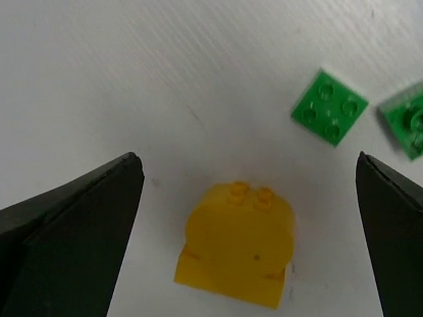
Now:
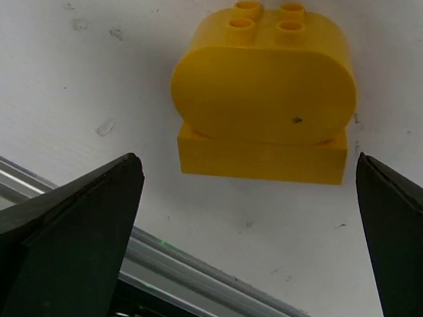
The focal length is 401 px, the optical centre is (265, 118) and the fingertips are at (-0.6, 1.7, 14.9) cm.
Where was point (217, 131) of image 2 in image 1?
[206, 255]
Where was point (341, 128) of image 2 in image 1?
[282, 268]
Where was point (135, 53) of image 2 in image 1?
[162, 196]
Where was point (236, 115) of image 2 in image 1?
[220, 247]
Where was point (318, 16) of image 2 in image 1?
[279, 198]
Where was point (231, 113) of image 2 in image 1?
[218, 245]
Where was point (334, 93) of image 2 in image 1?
[281, 244]
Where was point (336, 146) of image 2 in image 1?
[277, 281]
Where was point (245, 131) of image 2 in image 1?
[223, 259]
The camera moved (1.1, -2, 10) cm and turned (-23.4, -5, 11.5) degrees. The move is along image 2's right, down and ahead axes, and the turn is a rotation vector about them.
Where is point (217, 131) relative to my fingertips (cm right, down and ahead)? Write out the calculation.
Same point in image 1: (206, 255)
Lens distortion: small
With the camera's turn undone = (206, 255) rotated by (23.4, 5, -11.5) degrees = (255, 92)
Parallax in y = 92 - 131 = -39 px
Pixels from centre = 92 - 118 = -26 px
Depth = (focal length * move down - pixels from centre * move ahead) / parallax = (401 * (-2) - (-26) * 10) / (-39) = (-802 - (-260)) / (-39) = -542 / (-39) = 13.9 cm
Right of the camera = (x - centre x) * depth / focal length = (217 - 265) * 13.9 / 401 = -1.7 cm
Down from the camera = (y - centre y) * depth / focal length = (131 - 118) * 13.9 / 401 = 0.5 cm
Offset = (right, down, depth) - fingertips = (-1.7, 0.5, 13.9) - (-0.6, 1.7, 14.9) = (-1.1, -1.2, -1.0) cm
If I closed now, would that point be between the fingertips? maybe
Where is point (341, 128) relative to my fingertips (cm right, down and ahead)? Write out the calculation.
Same point in image 1: (282, 268)
Lens distortion: small
With the camera's turn undone = (282, 268) rotated by (23.4, 5, -11.5) degrees = (328, 90)
Parallax in y = 90 - 128 = -38 px
Pixels from centre = 90 - 118 = -28 px
Depth = (focal length * move down - pixels from centre * move ahead) / parallax = (401 * (-2) - (-28) * 10) / (-38) = (-802 - (-280)) / (-38) = -522 / (-38) = 13.7 cm
Right of the camera = (x - centre x) * depth / focal length = (341 - 265) * 13.7 / 401 = 2.6 cm
Down from the camera = (y - centre y) * depth / focal length = (128 - 118) * 13.7 / 401 = 0.3 cm
Offset = (right, down, depth) - fingertips = (2.6, 0.3, 13.7) - (-0.6, 1.7, 14.9) = (3.2, -1.4, -1.2) cm
If I closed now, would that point be between the fingertips? maybe
